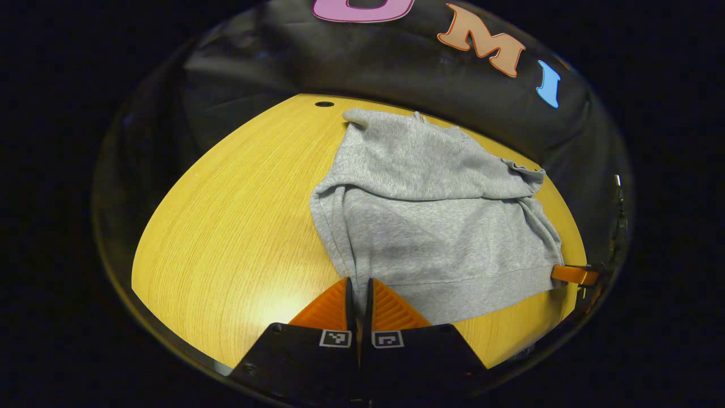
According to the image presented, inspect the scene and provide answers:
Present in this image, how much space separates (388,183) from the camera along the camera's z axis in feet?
0.687

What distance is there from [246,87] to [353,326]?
708 mm

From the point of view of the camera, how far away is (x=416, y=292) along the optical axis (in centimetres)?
14.1

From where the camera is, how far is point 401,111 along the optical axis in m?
0.471

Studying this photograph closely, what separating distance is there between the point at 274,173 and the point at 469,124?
0.631 meters

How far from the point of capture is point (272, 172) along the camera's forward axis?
0.230m

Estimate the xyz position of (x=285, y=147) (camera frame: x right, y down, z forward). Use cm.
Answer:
(-13.1, -11.3, 27.1)

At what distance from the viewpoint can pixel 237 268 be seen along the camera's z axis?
0.140 m

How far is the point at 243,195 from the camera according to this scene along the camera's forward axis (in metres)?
0.198

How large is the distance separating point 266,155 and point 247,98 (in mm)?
423

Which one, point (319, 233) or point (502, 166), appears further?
point (502, 166)

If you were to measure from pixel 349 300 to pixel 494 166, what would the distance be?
0.308 m

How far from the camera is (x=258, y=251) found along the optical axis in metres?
0.157

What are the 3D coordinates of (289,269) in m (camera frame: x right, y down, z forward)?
(-0.069, 0.067, 0.152)

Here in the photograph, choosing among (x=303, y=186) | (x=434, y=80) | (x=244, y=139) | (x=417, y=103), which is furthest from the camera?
(x=417, y=103)

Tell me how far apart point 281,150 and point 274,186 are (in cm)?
9.4

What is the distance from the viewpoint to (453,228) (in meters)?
0.194

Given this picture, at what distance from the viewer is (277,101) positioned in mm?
472

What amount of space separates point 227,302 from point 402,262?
0.587 feet

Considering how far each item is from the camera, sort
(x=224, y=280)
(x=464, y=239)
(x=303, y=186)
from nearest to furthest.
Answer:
(x=224, y=280) < (x=464, y=239) < (x=303, y=186)

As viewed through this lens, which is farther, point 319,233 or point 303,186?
point 303,186

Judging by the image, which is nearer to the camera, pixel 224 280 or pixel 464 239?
pixel 224 280

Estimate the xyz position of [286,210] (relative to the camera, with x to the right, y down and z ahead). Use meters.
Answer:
(-0.086, 0.005, 0.194)
